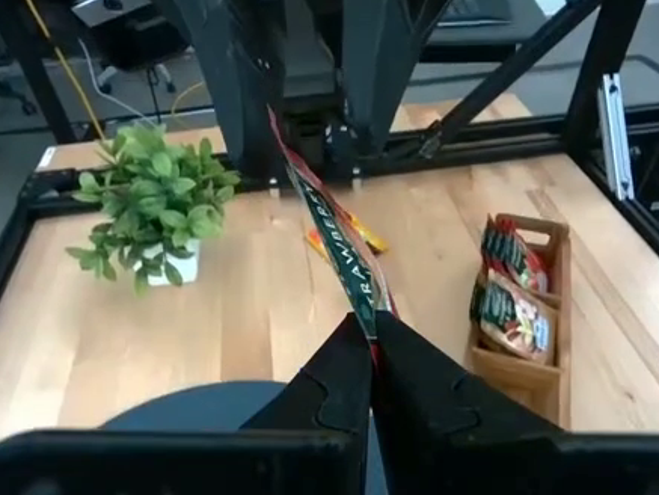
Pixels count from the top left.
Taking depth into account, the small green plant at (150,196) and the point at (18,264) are 26 centimeters apart.
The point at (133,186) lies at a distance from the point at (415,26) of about 35 centimeters.
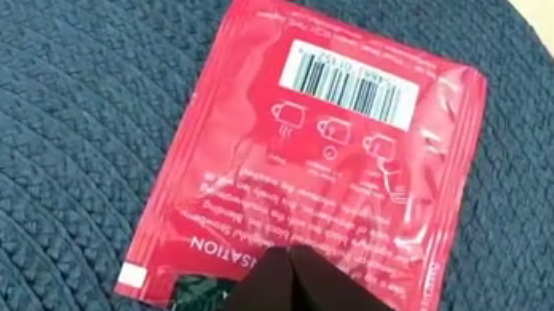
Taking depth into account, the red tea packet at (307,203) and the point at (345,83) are 3 centimeters apart.
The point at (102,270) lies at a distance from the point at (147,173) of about 2 centimeters.
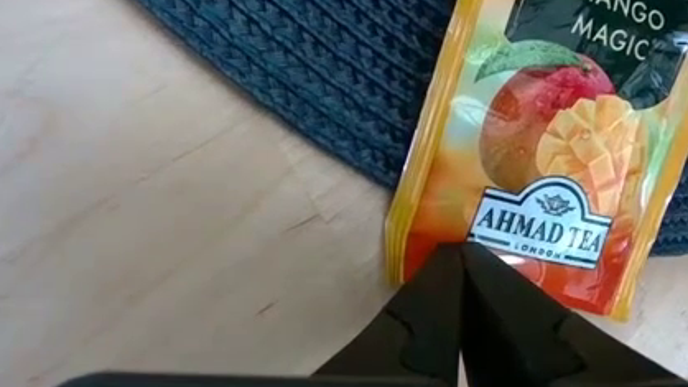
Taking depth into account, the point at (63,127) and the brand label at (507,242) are 8 centimeters apart.
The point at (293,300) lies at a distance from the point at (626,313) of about 8 centimeters.
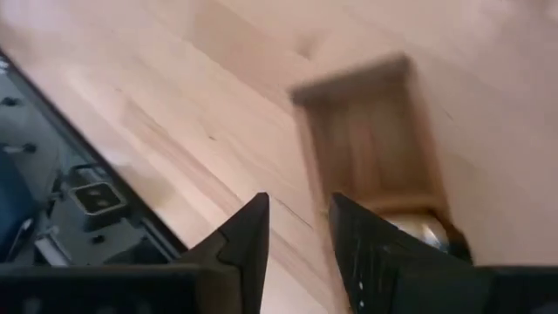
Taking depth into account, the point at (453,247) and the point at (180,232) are 26 centimeters apart.
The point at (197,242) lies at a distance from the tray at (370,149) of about 21 centimeters.
